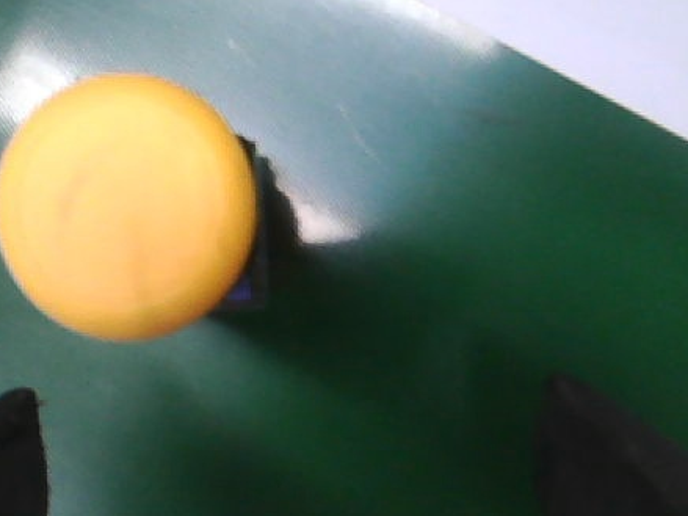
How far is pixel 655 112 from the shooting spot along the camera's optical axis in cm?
25.5

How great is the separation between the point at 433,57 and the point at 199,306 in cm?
10.0

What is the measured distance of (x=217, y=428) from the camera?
18.0 centimetres

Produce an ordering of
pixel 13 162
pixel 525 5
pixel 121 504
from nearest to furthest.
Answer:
pixel 13 162, pixel 121 504, pixel 525 5

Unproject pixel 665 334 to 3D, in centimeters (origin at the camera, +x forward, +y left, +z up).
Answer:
(18.3, -7.2, -1.7)

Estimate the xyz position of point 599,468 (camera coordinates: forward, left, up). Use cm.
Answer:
(10.1, -3.2, -2.6)

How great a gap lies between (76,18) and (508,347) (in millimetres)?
129

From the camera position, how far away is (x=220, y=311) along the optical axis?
0.18 metres

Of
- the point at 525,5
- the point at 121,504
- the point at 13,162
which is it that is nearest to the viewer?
the point at 13,162

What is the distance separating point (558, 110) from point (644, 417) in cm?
7.2

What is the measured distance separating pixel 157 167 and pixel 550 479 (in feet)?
0.24

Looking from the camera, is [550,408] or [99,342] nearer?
[550,408]

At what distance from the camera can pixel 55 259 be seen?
105mm

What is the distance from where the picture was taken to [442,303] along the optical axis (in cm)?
18.2

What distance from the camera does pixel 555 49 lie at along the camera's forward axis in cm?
25.4

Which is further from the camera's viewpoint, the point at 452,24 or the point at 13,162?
the point at 452,24

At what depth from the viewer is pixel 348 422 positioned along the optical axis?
0.594ft

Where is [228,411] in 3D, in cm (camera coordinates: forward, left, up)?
(18.0, 2.7, -3.6)

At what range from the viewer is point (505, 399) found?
0.598 feet

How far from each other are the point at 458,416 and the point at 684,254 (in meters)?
0.06

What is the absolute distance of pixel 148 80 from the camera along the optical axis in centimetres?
10.9

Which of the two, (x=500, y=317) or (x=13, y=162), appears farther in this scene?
(x=500, y=317)

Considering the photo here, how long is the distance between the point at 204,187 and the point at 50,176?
21 mm
